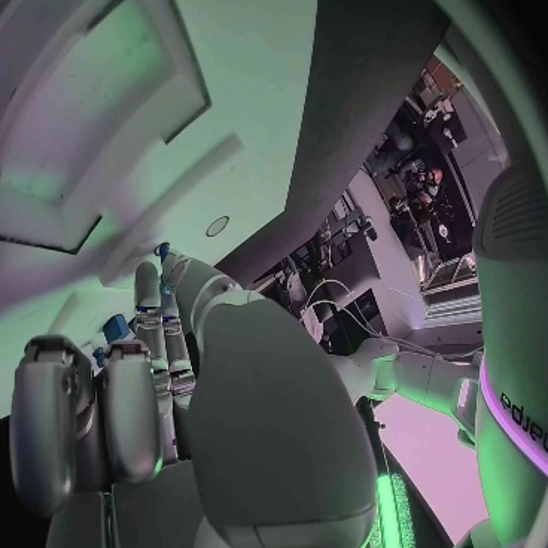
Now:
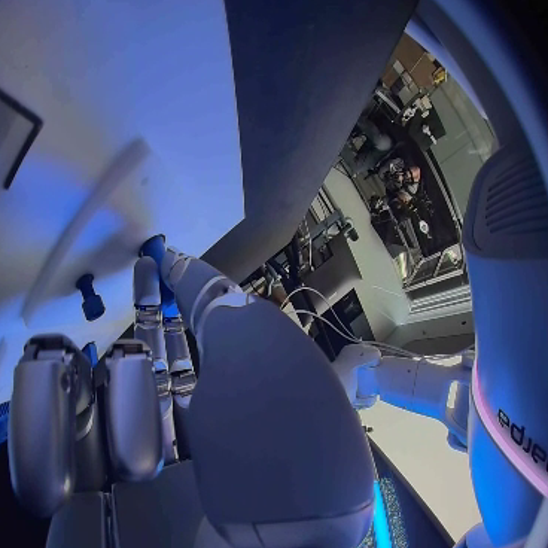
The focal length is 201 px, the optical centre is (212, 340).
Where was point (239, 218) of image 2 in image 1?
[279, 210]
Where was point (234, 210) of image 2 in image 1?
[278, 203]
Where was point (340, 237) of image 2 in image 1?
[359, 235]
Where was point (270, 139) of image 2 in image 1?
[316, 144]
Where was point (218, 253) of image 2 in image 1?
[252, 244]
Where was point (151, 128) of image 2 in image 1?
[243, 126]
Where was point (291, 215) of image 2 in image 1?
[318, 211]
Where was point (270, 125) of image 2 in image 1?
[318, 133]
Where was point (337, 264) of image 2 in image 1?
[356, 262]
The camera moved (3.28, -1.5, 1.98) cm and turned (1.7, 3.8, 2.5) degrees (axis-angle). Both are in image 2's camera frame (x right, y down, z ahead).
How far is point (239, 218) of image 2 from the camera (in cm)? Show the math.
Same point in image 1: (279, 210)
Lens distortion: too large to triangulate
Estimated depth ≈ 20.9 cm
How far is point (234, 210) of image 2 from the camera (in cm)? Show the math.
Same point in image 1: (278, 203)
Lens distortion: too large to triangulate
Estimated depth ≈ 18.5 cm
